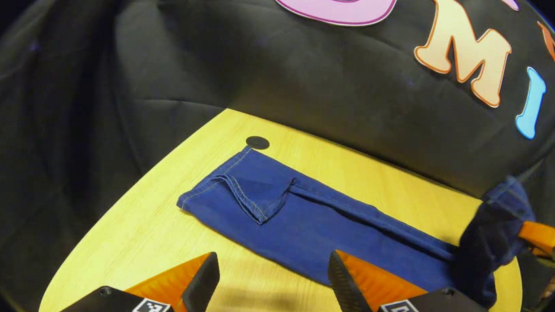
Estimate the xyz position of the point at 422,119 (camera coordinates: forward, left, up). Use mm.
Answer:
(467, -372, 113)

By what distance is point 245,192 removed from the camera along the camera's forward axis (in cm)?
34.8

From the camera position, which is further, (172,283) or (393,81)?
(393,81)

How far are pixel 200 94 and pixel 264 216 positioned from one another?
17.91 inches

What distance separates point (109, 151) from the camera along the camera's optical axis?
22.67 inches

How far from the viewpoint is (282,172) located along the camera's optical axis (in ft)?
1.378

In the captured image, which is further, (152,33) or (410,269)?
(152,33)

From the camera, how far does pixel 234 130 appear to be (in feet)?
1.742

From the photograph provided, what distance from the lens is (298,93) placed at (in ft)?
1.732

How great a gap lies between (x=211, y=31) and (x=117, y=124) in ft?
1.472

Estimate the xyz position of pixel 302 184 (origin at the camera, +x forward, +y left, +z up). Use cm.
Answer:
(40.6, -4.8, -6.0)

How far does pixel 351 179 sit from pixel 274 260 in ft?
0.971

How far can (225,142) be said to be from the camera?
1.576ft

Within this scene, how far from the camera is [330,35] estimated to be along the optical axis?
413 mm

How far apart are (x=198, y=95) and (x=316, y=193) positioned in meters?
0.455

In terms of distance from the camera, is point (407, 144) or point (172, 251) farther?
point (407, 144)

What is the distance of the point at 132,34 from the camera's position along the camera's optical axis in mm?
446

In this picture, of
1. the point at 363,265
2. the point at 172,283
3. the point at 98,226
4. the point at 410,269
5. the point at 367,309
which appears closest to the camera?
the point at 367,309

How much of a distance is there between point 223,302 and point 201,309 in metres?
0.138

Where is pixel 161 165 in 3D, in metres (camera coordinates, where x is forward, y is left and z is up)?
(0.360, 0.214, -0.016)

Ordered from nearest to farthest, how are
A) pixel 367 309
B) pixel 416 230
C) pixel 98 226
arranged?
pixel 367 309 < pixel 98 226 < pixel 416 230

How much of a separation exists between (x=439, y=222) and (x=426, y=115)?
0.309 metres

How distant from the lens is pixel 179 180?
13.44 inches
